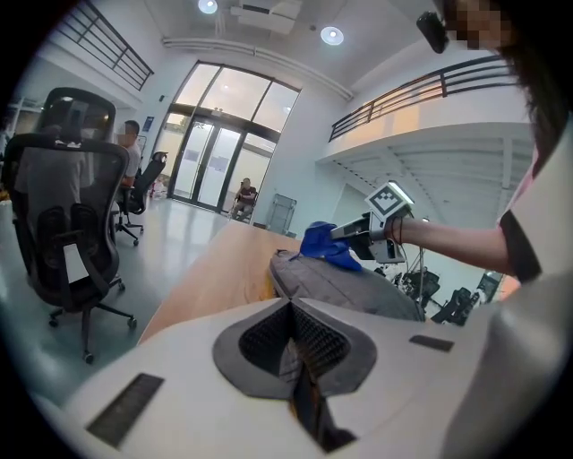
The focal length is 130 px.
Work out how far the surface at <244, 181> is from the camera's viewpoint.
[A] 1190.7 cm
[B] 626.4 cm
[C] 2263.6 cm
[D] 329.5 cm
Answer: D
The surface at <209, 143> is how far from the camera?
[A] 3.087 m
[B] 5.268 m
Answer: A
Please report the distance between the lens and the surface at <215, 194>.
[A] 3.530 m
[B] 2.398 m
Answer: A
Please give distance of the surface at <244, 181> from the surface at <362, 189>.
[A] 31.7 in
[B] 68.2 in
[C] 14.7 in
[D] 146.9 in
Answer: D
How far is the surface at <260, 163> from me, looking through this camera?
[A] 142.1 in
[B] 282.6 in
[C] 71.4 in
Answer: A
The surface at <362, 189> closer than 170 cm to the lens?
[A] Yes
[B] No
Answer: B
